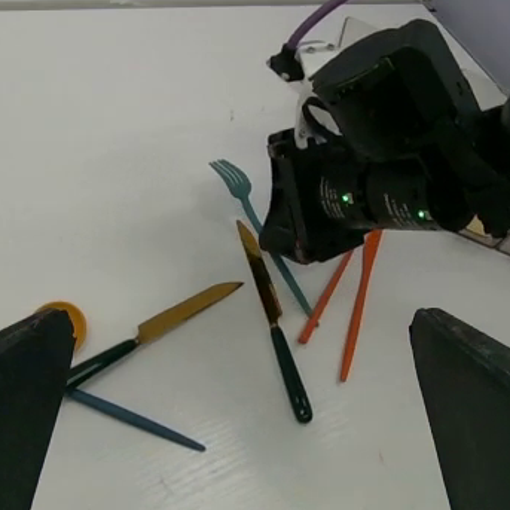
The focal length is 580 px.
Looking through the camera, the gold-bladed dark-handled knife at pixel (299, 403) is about 44.2 cm away.
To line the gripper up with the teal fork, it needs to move 1.8 cm left.
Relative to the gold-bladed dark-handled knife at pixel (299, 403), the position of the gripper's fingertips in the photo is higher.
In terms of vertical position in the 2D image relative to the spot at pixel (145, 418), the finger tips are further up.
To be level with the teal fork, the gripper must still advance 32.8 cm.
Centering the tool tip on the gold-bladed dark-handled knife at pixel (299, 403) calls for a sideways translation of 3.4 cm right.
